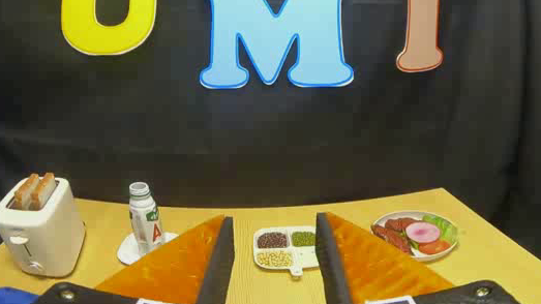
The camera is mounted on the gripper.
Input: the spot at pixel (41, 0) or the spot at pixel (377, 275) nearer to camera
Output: the spot at pixel (377, 275)
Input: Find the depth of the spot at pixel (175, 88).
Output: 22.2 inches
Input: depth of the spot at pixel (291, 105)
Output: 23.2 inches
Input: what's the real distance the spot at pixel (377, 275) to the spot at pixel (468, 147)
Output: 27.0 inches
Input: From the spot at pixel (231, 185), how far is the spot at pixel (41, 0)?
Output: 21.7 inches
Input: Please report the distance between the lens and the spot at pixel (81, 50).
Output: 20.4 inches
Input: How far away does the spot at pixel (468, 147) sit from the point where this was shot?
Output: 25.6 inches
